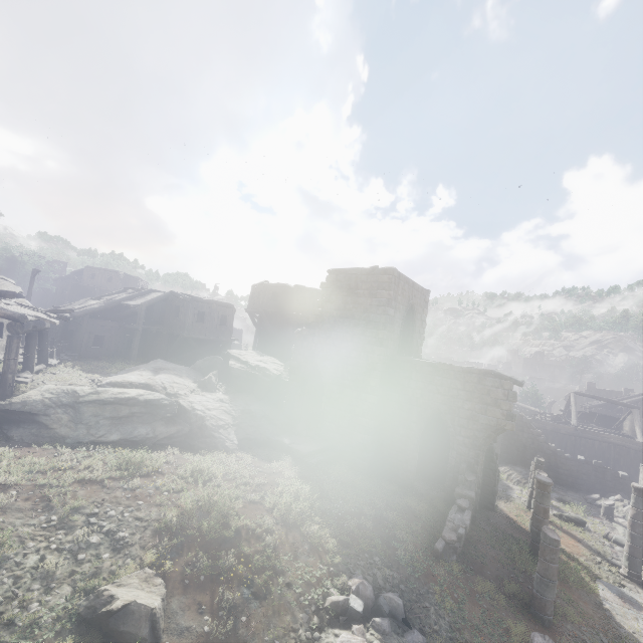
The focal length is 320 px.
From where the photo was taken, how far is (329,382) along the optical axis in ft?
59.3

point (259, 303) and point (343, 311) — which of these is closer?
point (343, 311)

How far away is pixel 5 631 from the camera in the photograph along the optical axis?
5.63 metres

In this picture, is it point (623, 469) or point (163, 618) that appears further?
point (623, 469)

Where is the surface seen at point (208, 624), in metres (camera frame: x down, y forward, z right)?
(6.33, 6.71, -2.36)

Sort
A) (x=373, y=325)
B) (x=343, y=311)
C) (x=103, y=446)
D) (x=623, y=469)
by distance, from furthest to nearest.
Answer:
(x=623, y=469)
(x=343, y=311)
(x=373, y=325)
(x=103, y=446)

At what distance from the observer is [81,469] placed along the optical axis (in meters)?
10.0

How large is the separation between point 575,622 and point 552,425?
24.8 m

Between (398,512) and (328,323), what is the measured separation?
32.5 feet

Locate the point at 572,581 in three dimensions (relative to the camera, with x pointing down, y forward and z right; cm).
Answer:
(1007, 1246, 972)

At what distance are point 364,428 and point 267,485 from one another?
20.1 feet

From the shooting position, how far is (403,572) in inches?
384

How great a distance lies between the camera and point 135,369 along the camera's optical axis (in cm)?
1873

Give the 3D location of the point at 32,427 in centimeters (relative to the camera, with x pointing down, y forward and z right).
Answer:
(385, 1169, -1050)

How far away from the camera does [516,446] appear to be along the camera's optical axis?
87.9ft

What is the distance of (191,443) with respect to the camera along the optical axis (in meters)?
14.3

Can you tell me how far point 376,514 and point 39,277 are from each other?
74.5 meters

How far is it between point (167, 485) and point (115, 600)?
4008 millimetres

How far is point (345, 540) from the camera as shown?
1020cm

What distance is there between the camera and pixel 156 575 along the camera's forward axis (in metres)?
7.07

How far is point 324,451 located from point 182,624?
34.9 ft

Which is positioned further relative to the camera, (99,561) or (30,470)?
(30,470)

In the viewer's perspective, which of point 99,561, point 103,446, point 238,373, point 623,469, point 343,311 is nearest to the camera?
point 99,561
